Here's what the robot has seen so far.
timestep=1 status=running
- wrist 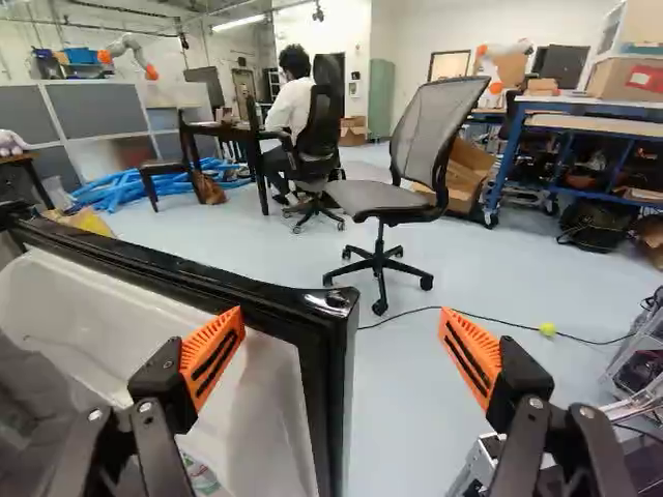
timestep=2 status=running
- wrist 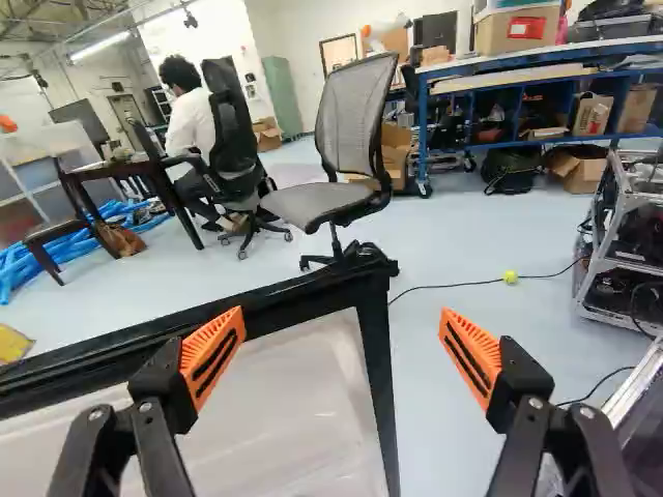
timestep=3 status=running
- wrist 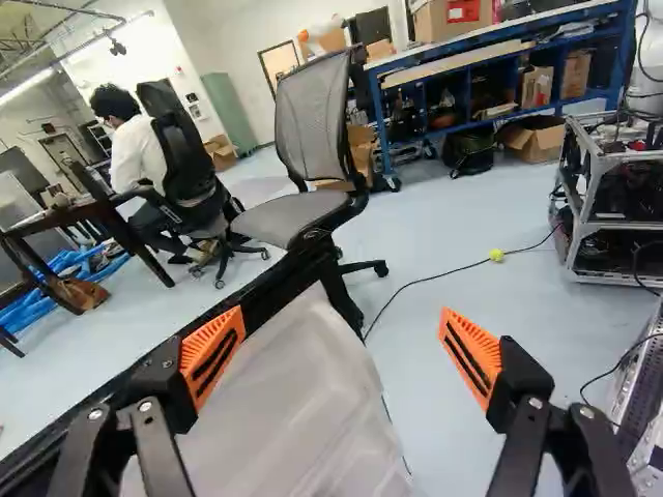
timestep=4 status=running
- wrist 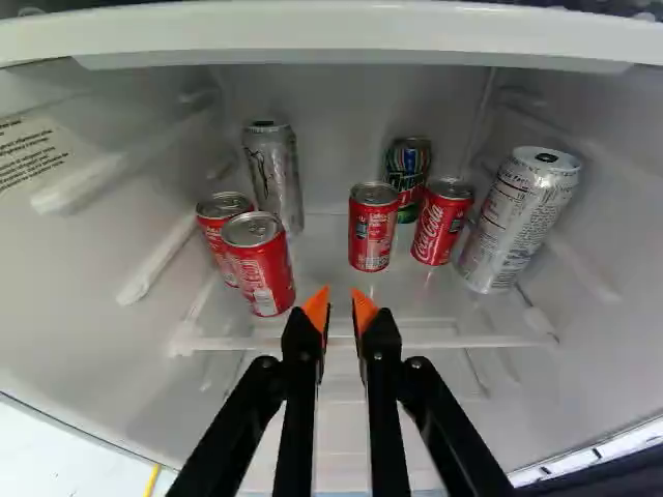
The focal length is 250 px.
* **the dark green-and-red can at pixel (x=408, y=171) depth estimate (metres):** 0.34
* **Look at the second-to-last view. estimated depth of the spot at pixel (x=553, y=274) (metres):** 1.11
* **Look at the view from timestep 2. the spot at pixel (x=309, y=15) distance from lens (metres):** 5.60
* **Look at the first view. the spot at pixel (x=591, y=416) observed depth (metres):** 0.09
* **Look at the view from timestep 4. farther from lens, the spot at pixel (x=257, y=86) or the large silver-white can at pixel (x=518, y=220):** spot at pixel (x=257, y=86)
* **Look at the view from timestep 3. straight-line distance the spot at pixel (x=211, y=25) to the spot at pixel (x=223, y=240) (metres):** 6.47
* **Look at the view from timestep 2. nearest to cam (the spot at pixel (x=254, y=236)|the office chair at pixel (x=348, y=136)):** office chair at pixel (x=348, y=136)
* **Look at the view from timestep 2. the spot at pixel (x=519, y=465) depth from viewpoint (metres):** 0.08
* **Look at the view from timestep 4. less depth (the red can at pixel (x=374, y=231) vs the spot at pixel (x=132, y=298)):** spot at pixel (x=132, y=298)
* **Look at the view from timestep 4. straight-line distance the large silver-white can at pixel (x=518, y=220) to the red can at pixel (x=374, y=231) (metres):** 0.14
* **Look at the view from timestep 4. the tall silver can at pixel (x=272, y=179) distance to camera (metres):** 0.31
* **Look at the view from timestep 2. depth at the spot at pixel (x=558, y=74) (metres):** 1.64
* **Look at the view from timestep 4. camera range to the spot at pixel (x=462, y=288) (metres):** 0.32
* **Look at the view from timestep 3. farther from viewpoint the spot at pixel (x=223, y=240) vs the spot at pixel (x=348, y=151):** spot at pixel (x=223, y=240)
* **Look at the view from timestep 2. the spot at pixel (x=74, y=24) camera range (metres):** 4.57
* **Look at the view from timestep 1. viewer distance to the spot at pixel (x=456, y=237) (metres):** 2.04
